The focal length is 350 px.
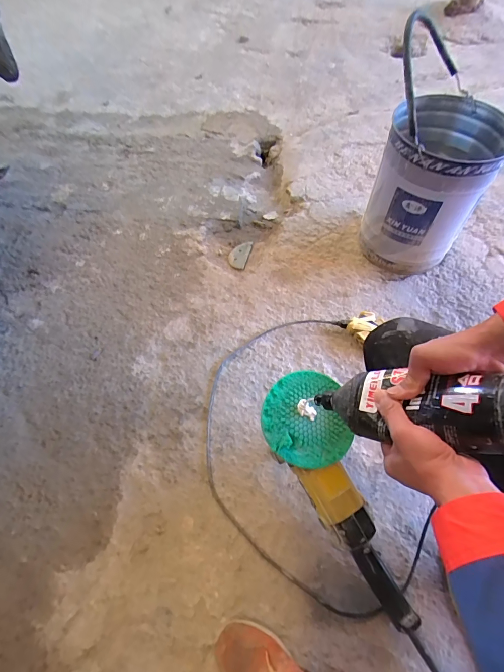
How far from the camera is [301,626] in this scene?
0.61m

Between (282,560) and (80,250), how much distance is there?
1.03 m

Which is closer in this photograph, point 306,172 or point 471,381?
point 471,381

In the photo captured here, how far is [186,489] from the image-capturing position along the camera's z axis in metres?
0.73

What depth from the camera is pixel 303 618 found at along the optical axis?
24.28 inches

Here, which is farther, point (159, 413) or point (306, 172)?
point (306, 172)

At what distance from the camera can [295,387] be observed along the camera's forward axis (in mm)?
605

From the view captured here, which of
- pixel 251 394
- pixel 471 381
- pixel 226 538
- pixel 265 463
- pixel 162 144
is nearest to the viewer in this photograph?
pixel 471 381

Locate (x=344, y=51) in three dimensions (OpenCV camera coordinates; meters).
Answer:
(0.451, -1.390, 1.707)

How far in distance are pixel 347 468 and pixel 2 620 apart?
0.71m

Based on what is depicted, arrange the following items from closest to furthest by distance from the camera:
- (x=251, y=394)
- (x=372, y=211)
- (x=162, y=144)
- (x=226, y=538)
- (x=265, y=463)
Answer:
1. (x=226, y=538)
2. (x=265, y=463)
3. (x=251, y=394)
4. (x=372, y=211)
5. (x=162, y=144)

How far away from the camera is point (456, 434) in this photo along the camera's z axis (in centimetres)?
36.8

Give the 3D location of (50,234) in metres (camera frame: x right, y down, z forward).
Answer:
(-0.665, -0.336, 1.152)

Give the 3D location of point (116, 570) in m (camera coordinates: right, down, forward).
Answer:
(-0.258, 0.445, 0.664)

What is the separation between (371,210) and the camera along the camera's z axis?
963 millimetres

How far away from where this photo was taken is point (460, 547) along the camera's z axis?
30.5 cm

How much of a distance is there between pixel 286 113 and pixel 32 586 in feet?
5.88

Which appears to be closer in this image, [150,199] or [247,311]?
[247,311]

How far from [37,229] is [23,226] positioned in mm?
62

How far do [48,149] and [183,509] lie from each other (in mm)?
1493

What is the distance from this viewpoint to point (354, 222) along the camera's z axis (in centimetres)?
116.4

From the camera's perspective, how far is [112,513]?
71.5 centimetres

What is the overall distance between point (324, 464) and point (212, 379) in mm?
381
